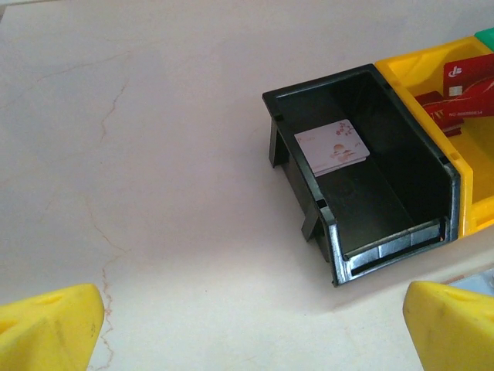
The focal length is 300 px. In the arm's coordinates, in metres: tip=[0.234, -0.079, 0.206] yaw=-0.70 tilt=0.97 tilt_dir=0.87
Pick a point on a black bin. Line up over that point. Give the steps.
Black bin: at (393, 250)
Spot straight below the gripper: (254, 336)
Offset right in the picture ≈ 0.119 m
Offset up in the picture ≈ 0.062 m
Picture right, in the arm's axes = (cos(yaw), sin(yaw)) = (cos(-0.70), sin(-0.70)) = (0.765, -0.644)
Picture up, in the arm's axes = (-sin(yaw), cos(yaw)) = (0.644, 0.765)
Move = offset right × picture right + offset up × picture up = 0.119 × (0.765, -0.644) + 0.062 × (0.644, 0.765) = (0.131, -0.029) m
Target = tip + move = (0.234, -0.079) + (0.131, -0.029) = (0.365, -0.108) m
Length of the move = √(0.131² + (-0.029)²) = 0.134 m
Lined up already (within 0.02 m)? 0.134 ≥ 0.02, so no
